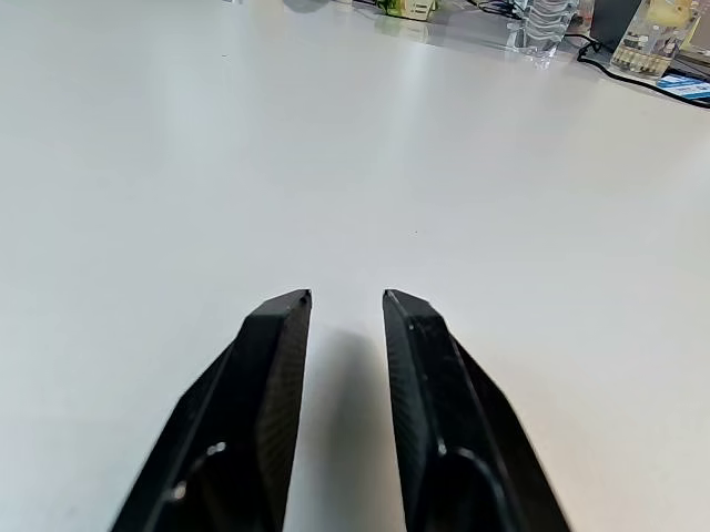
Prompt: Need the farther of the spot at (x=99, y=344) and the spot at (x=485, y=380) from the camera.
A: the spot at (x=99, y=344) B: the spot at (x=485, y=380)
Response: A

Prompt: Looking at this photo, what's the depth of the spot at (x=306, y=287)?
A: 27 mm B: 58 mm C: 260 mm D: 123 mm
Response: D

Prompt: In this photo, does the spot at (x=19, y=386) lie less than 68 mm from the point the shot was taken from?
A: No B: Yes
Response: A

Prompt: What's the z-distance of the spot at (x=475, y=362) from the camera?
A: 44 mm B: 31 mm C: 64 mm D: 93 mm
Response: C

Prompt: In terms of depth, which comes first from the camera: the spot at (x=621, y=74) or the spot at (x=213, y=287)?
A: the spot at (x=213, y=287) B: the spot at (x=621, y=74)
Response: A

